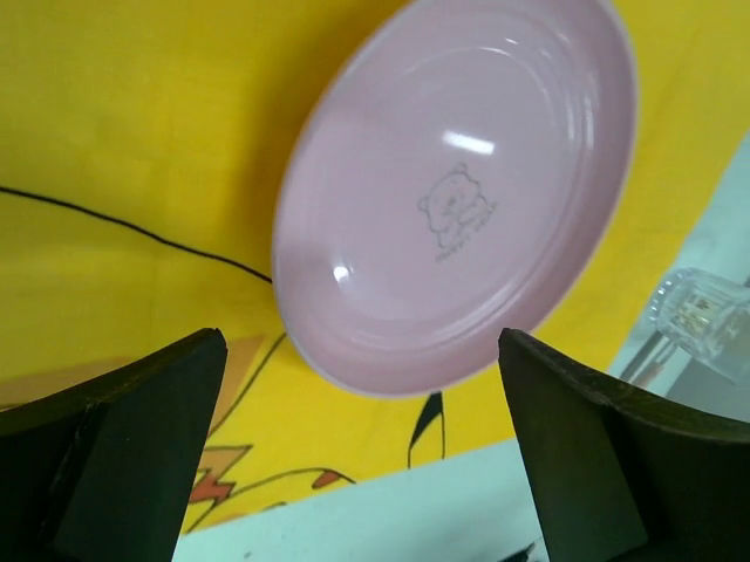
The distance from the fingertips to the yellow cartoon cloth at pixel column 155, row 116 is 0.09 meters.
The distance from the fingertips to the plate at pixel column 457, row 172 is 0.10 meters.
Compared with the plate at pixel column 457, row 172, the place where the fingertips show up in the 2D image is lower.
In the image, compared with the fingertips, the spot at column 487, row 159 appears higher.
